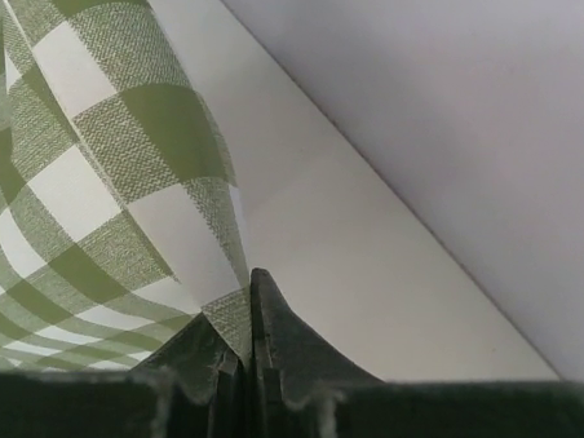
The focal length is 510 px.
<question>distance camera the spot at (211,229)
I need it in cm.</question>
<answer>11.0cm</answer>
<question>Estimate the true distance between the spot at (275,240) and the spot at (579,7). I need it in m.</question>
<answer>0.369m</answer>
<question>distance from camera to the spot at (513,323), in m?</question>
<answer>0.700m</answer>
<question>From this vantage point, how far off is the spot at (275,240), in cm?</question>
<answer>60.1cm</answer>
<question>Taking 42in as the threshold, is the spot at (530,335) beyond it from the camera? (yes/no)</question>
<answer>No</answer>
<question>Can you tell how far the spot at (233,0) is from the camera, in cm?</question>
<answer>70.6cm</answer>
